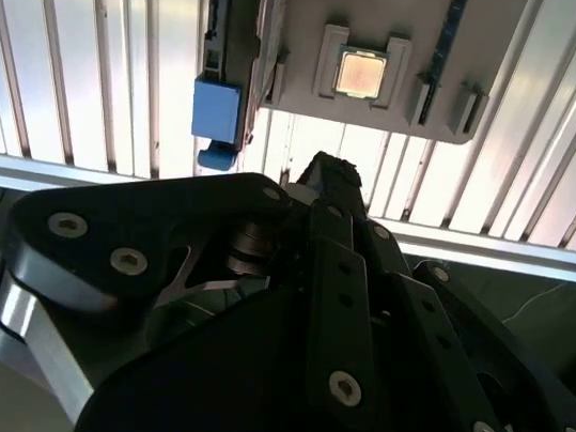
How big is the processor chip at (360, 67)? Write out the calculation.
Physical size ≈ 3.3 cm
Edges: (354, 96), (365, 51)
Size in pixels = sqrt((365 - 354)^2 + (96 - 51)^2) = 46 px
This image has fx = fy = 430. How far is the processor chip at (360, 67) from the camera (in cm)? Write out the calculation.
Depth = focal length * physical size / size in pixels = 430 * 3.3 / 46 = 30.8 cm
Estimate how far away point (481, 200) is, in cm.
39.4
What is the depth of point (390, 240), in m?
0.131
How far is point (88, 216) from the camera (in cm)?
7.9
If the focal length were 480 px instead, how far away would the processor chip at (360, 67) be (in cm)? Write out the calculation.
Depth = focal length * physical size / size in pixels = 480 * 3.3 / 46 = 34.4 cm
